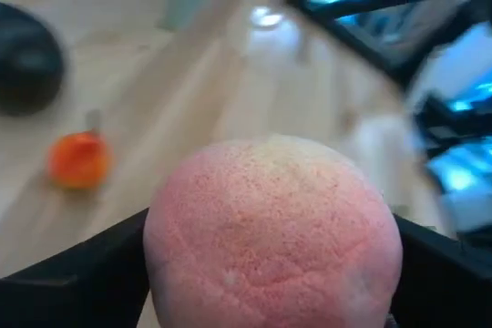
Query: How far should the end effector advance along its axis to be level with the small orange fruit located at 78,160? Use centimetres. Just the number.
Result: 4.9
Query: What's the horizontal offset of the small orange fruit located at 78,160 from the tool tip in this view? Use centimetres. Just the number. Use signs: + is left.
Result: 9.4
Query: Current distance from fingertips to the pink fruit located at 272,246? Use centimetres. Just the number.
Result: 4.5
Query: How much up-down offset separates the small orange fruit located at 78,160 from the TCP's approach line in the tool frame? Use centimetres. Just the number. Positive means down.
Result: -0.6
